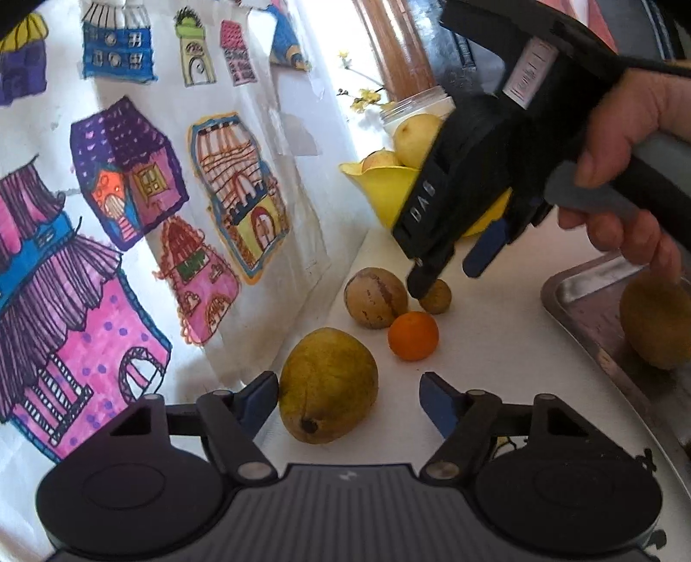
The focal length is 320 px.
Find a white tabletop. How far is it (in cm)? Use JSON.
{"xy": [497, 346], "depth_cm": 19.4}
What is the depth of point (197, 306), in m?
0.139
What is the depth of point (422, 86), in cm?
37.8
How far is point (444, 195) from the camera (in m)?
0.124
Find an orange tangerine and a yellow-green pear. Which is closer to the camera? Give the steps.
Orange tangerine: pixel (413, 336), depth: about 20.0 cm
Yellow-green pear: pixel (328, 385), depth: about 14.8 cm
Compare the depths: 14.8 < 20.0
Closer: yellow-green pear
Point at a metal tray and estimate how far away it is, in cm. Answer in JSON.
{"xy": [583, 294], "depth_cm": 19.9}
